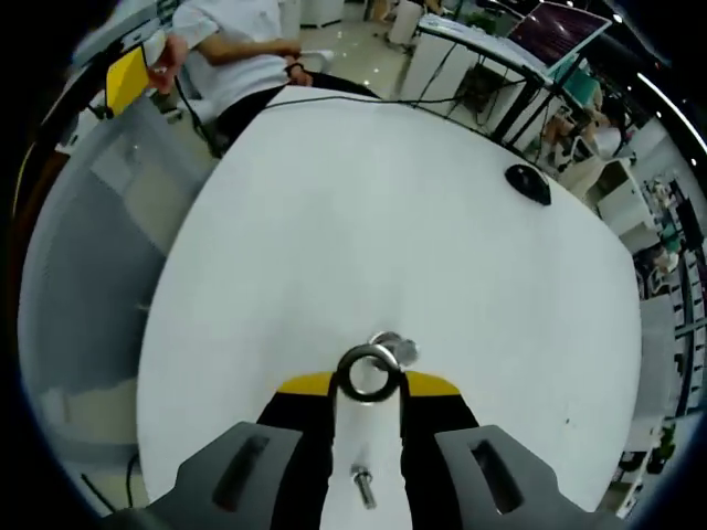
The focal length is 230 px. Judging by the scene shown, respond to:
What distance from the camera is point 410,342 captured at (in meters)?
0.14

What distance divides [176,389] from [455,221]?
0.37m

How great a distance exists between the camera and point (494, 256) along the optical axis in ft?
0.84

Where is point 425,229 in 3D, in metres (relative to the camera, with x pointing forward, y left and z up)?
(0.254, -0.073, 0.047)

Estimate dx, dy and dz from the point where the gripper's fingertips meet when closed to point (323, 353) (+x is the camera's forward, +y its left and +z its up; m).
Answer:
(0.071, 0.038, -0.012)

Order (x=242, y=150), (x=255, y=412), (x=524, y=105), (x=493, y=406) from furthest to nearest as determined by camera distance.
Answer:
1. (x=524, y=105)
2. (x=242, y=150)
3. (x=493, y=406)
4. (x=255, y=412)

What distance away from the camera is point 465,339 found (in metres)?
0.22

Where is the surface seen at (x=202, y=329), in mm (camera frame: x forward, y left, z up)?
(184, 153, -57)

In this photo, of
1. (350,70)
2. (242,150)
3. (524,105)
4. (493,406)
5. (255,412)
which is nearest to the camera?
(255,412)

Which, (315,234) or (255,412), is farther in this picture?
(315,234)

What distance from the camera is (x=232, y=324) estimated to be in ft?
0.63

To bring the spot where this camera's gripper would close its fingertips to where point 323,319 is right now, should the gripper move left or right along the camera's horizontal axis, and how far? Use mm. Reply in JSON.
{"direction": "left", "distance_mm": 38}

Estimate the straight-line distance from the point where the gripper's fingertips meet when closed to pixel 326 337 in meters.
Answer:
0.08

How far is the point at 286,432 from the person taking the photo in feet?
0.18

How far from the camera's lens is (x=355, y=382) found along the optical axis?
19.2cm

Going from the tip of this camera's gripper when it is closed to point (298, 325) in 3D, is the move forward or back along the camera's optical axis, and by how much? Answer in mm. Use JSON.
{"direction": "forward", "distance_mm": 76}

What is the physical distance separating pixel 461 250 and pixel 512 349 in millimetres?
135

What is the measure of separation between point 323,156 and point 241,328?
22.2cm

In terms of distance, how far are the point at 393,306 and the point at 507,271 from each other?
0.527 ft

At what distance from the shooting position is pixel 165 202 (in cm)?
20.4

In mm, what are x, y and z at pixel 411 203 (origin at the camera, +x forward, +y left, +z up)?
(262, -59, 78)

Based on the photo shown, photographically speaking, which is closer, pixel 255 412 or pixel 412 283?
pixel 255 412

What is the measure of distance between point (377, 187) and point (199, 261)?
21.7 cm

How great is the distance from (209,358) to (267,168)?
0.737 feet

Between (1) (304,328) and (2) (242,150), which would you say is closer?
(1) (304,328)

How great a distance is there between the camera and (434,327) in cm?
21.9

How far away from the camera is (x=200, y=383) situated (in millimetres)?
166
